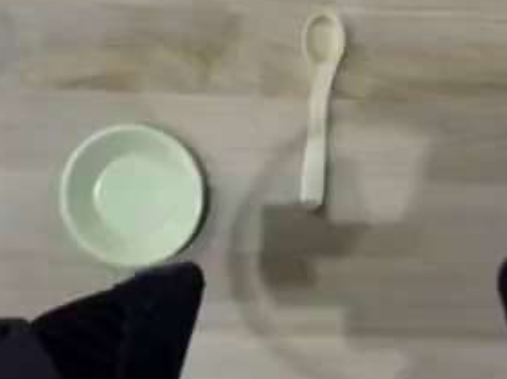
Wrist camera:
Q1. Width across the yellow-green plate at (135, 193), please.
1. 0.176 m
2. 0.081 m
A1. 2.

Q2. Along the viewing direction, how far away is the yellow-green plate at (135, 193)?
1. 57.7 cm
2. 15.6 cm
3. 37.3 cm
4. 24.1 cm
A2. 3.

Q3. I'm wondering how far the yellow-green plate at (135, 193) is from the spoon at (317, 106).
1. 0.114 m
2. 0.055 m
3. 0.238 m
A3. 1.

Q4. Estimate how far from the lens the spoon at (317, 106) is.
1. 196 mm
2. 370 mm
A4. 2.

